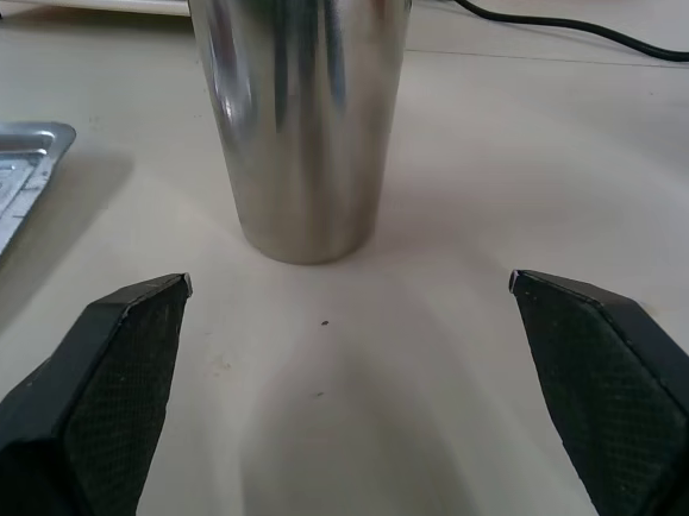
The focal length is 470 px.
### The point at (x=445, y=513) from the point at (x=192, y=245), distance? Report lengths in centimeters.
11.2 cm

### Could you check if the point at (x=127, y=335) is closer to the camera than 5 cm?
no

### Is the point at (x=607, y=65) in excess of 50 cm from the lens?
no

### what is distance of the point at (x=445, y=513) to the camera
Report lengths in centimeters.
9.7 cm

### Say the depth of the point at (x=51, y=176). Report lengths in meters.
0.169 m

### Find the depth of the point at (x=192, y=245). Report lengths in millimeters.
160 mm

